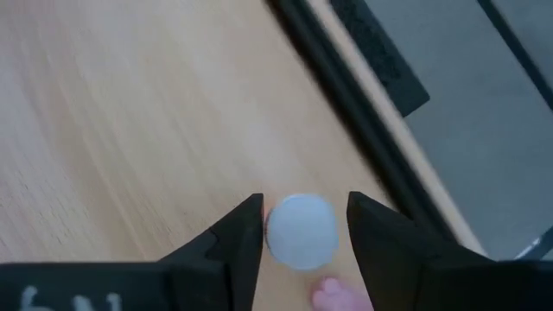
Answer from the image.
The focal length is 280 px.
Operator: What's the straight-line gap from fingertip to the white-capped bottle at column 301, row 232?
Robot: 17 mm
